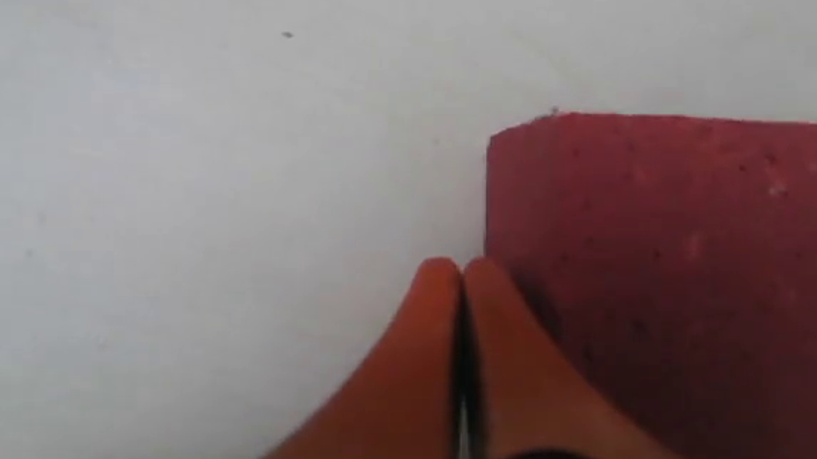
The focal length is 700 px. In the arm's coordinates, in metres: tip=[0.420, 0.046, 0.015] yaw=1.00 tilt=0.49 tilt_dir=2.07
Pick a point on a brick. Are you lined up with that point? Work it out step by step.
Brick: at (713, 290)
Going straight down, the gripper lands at: (430, 289)
Gap right in the image ~ 0.030 m
Gap up in the image ~ 0.007 m
Image right, in the arm's axes = (cos(yaw), sin(yaw)) = (cos(1.00), sin(1.00)) = (0.540, 0.841)
Image up, in the arm's axes = (-sin(yaw), cos(yaw)) = (-0.841, 0.540)
Move = gap right * image right + gap up * image up = 0.030 * (0.540, 0.841) + 0.007 * (-0.841, 0.540) = (0.010, 0.029) m
Goal = tip + move = (0.420, 0.046) + (0.010, 0.029) = (0.430, 0.075) m
Distance to move = sqrt(0.010**2 + 0.029**2) = 0.031 m
Lined up (within 0.02 m)? 0.031 >= 0.02, so no
